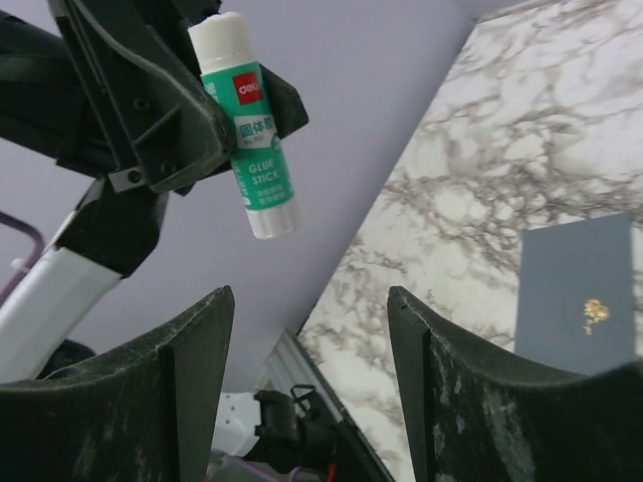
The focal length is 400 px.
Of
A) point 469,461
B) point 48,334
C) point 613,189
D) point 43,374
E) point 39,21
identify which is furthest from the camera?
point 39,21

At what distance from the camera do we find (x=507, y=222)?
506 millimetres

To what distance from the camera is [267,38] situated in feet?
2.179

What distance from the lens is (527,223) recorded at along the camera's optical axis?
1.577 ft

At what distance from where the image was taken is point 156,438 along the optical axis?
0.272 ft

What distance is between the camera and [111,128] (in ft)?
0.610

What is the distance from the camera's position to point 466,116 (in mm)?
660

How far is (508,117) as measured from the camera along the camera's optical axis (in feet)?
1.904

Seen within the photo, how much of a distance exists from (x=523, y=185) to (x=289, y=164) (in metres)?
0.404

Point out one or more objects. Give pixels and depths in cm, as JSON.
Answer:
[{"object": "glue stick", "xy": [247, 132], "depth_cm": 12.7}]

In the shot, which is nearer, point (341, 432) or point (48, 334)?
point (48, 334)

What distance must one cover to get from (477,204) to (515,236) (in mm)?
88

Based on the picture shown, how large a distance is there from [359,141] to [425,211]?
22.3cm

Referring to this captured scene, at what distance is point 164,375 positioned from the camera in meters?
0.087

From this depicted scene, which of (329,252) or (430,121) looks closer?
(430,121)

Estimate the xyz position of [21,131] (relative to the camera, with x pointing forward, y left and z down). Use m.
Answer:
(0.245, 0.191, -0.071)

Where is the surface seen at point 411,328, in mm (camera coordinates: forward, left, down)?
(111, -24, 24)
